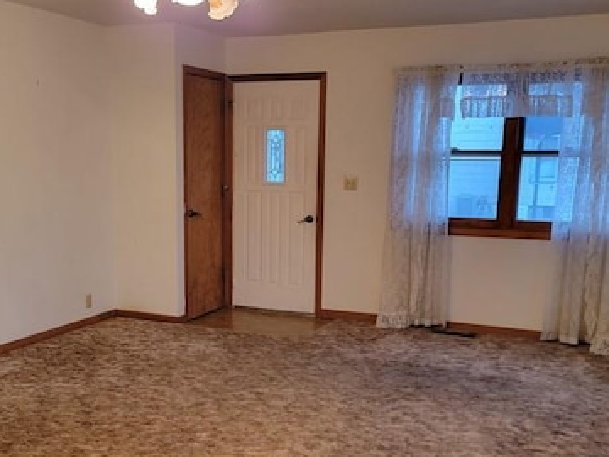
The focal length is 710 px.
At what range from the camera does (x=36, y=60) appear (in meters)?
5.16

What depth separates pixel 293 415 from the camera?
392 cm

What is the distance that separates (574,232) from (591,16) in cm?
155

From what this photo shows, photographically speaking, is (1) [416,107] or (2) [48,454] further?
(1) [416,107]

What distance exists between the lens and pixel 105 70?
5.95 metres

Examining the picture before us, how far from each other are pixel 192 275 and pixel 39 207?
1.46 metres

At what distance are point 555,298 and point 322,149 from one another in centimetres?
224

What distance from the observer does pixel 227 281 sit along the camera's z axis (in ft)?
22.0

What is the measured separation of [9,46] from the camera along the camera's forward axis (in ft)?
16.1

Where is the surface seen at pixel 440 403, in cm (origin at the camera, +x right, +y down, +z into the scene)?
(79, 103, 418)

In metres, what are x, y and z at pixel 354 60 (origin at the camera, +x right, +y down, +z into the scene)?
(0.40, -1.39, 6.08)

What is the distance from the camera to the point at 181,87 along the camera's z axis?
5876mm

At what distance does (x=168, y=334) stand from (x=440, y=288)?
2.25 meters

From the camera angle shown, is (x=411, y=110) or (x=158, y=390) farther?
(x=411, y=110)

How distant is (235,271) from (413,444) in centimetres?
342

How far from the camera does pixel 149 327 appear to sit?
5798mm

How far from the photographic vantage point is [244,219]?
663 cm

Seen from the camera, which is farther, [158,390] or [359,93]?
[359,93]

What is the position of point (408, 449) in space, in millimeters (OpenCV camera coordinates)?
(513, 1096, 3515)

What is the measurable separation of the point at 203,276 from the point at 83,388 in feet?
7.19

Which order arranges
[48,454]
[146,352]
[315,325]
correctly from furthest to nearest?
[315,325] > [146,352] > [48,454]

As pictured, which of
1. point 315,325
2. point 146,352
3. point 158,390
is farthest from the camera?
point 315,325

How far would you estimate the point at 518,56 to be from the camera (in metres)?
5.64
